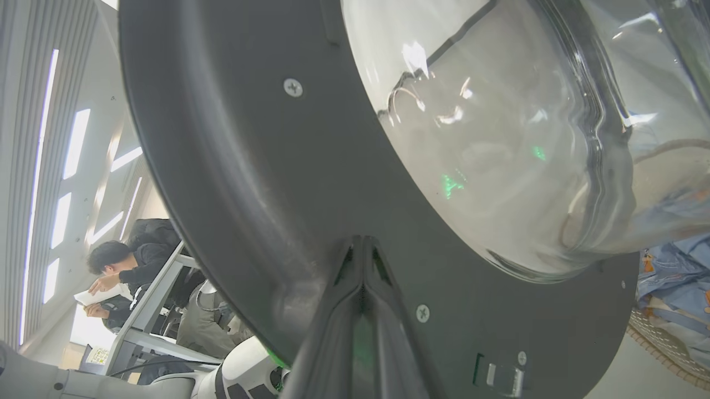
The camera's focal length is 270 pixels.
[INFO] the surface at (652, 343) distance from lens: 36.0 cm
